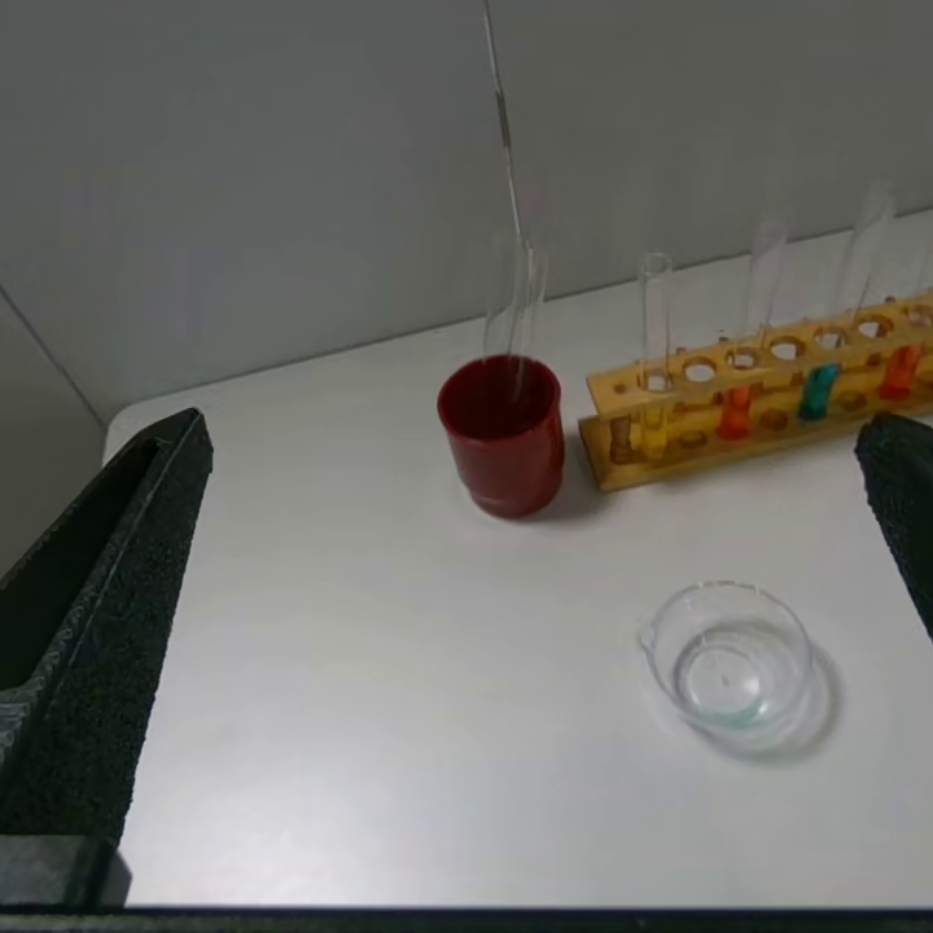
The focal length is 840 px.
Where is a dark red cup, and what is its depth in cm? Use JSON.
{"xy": [502, 393], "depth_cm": 59.2}
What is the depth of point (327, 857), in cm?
46.3
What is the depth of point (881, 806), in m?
0.430
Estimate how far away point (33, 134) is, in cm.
55.8
